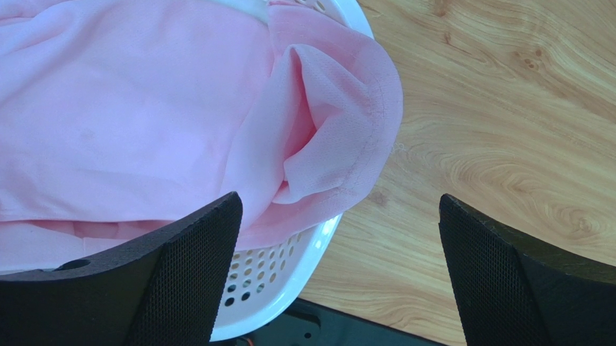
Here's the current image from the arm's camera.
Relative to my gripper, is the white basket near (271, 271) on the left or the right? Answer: Should be left.
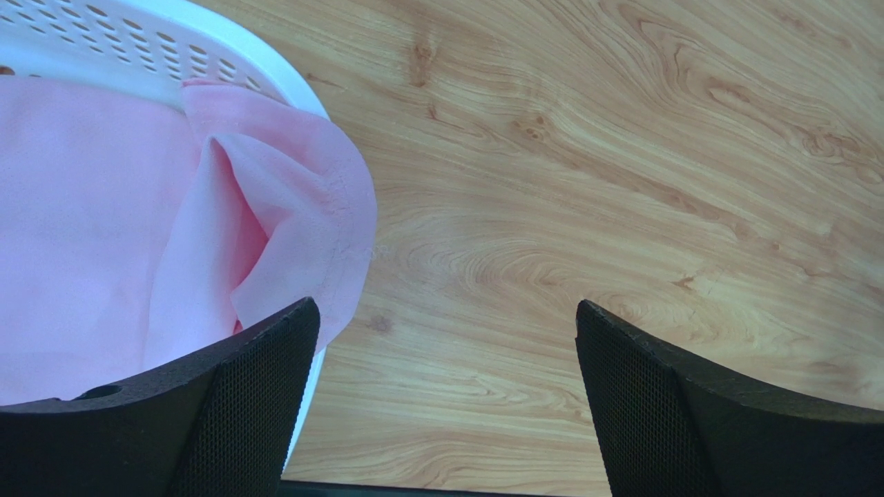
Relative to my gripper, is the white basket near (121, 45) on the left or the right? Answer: Should be left.
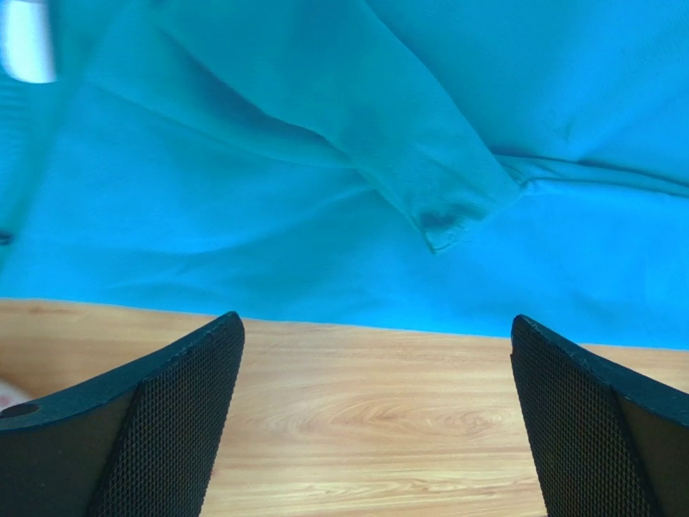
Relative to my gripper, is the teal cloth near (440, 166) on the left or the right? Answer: Should be right.
